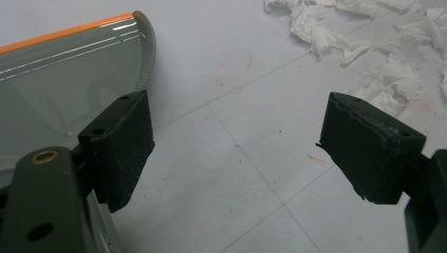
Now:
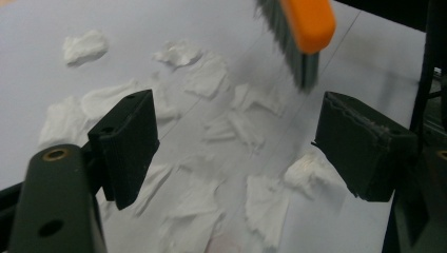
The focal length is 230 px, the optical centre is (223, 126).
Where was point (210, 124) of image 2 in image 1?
[403, 29]
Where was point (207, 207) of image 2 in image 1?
[403, 79]
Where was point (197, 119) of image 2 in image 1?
[390, 23]
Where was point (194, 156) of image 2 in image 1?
[389, 45]
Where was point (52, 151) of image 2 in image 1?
on the gripper
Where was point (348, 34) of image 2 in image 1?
out of view
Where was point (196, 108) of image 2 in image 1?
[388, 16]
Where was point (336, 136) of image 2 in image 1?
on the gripper
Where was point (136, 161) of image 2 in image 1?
on the gripper
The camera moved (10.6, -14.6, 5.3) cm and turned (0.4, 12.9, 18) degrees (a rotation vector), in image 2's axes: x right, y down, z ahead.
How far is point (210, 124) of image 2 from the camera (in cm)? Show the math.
Same point in image 1: (403, 29)
Lens distortion: small
Corrected for the turn = (403, 29) rotated by (-0.4, -12.9, -18) degrees = (299, 5)
Parallax in y = 5 − 124 = -119 px
Pixels from centre = 5 − 126 = -121 px
Depth = (focal length × move down − pixels from centre × move ahead) / parallax = (230 × (-14.6) − (-121) × 5.3) / (-119) = (-3358 − (-641.3)) / (-119) = -2716.7 / (-119) = 22.8 cm
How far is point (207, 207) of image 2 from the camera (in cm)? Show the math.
Same point in image 1: (403, 79)
Lens distortion: small
Corrected for the turn = (403, 79) rotated by (-0.4, -12.9, -18) degrees = (312, 47)
Parallax in y = 47 − 207 = -160 px
Pixels from centre = 47 − 126 = -79 px
Depth = (focal length × move down − pixels from centre × move ahead) / parallax = (230 × (-14.6) − (-79) × 5.3) / (-160) = (-3358 − (-418.7)) / (-160) = -2939.3 / (-160) = 18.4 cm
